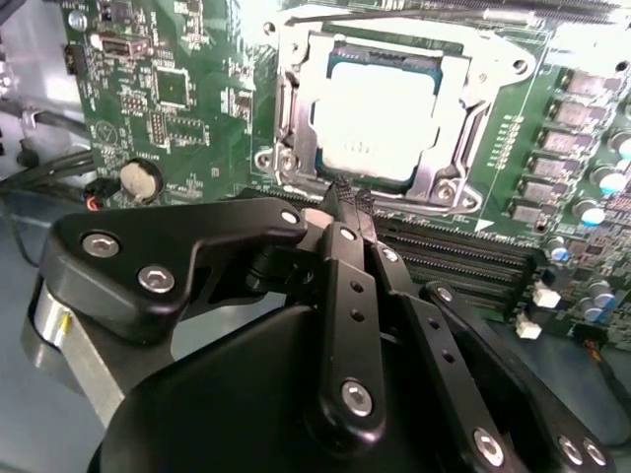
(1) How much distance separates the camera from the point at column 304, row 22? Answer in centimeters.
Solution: 14.6 centimeters.
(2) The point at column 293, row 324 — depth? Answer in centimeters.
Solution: 8.3 centimeters.
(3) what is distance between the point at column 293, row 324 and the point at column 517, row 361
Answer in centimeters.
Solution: 6.1 centimeters.
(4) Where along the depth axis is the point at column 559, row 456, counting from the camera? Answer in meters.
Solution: 0.073 meters.
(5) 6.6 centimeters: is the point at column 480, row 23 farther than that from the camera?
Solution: Yes.
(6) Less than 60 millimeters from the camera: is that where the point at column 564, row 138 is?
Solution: No.
